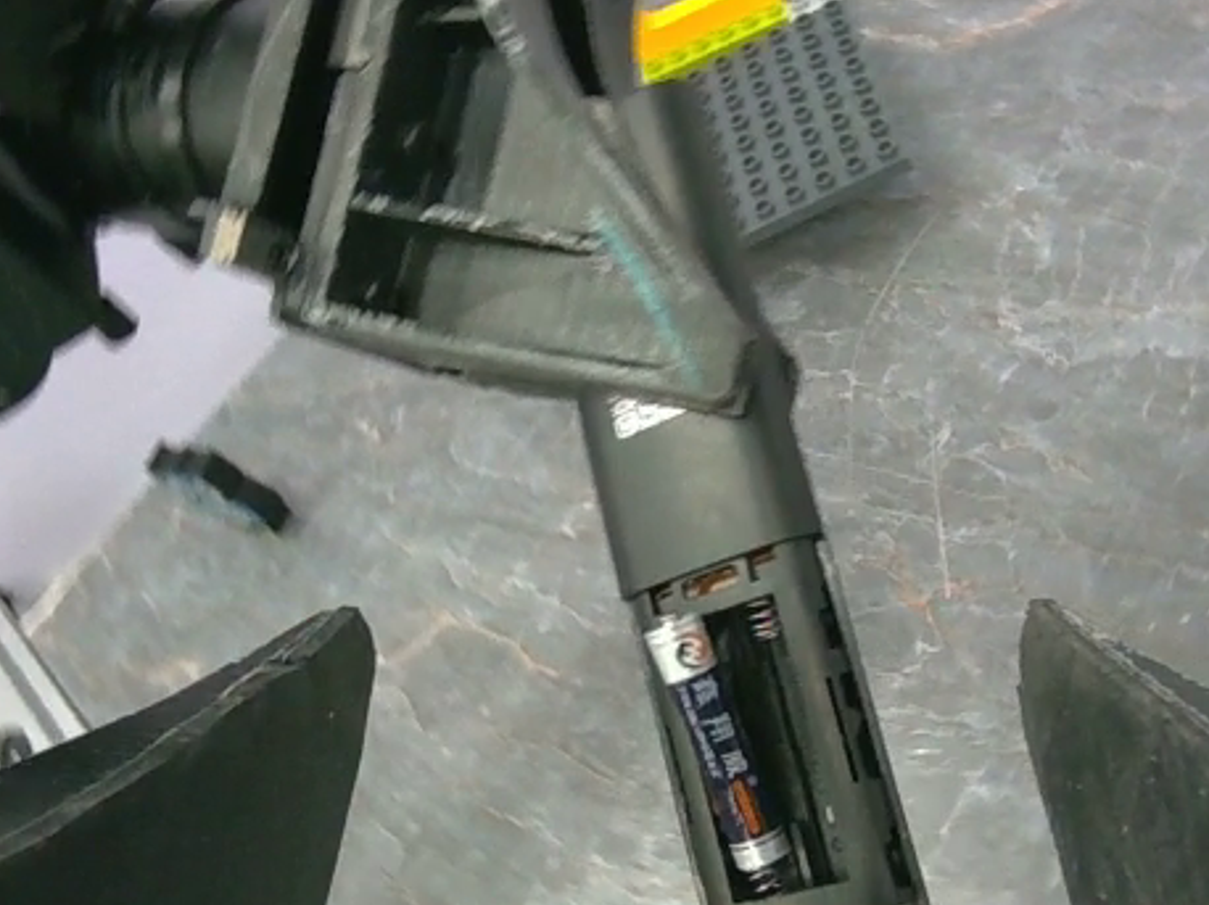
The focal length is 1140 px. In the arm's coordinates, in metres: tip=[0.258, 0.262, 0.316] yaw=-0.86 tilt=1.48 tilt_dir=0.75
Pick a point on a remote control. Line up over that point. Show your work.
Remote control: at (753, 684)
Spot straight below the gripper: (794, 746)
Error right in the picture: about -0.006 m
Error up in the picture: about 0.012 m
Picture right, in the arm's axes = (cos(yaw), sin(yaw)) = (cos(-0.86), sin(-0.86)) = (0.652, -0.758)
Picture up, in the arm's axes = (-sin(yaw), cos(yaw)) = (0.758, 0.652)
Move = error right * picture right + error up * picture up = -0.006 * (0.652, -0.758) + 0.012 * (0.758, 0.652) = (0.005, 0.012) m
Target = tip + move = (0.258, 0.262) + (0.005, 0.012) = (0.263, 0.274) m
Length of the move = sqrt(0.005^2 + 0.012^2) = 0.013 m
Lined up already (within 0.02 m)? 0.013 < 0.02, so yes
